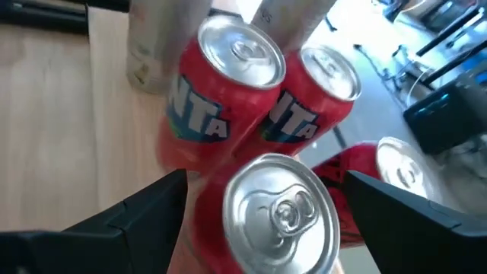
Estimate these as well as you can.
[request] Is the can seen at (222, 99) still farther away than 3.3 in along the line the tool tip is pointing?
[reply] No.
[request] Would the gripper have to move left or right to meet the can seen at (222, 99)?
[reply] It's left for the can seen at (222, 99).
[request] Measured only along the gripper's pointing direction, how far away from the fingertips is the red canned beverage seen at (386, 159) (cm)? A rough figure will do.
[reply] About 4 cm.
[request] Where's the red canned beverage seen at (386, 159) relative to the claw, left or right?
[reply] Hmm, right.
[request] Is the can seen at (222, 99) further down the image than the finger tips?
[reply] No.
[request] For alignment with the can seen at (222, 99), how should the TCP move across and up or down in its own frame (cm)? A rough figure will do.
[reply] The gripper should go 2 cm left and 3 cm up.
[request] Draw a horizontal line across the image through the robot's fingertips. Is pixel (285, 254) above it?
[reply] No.
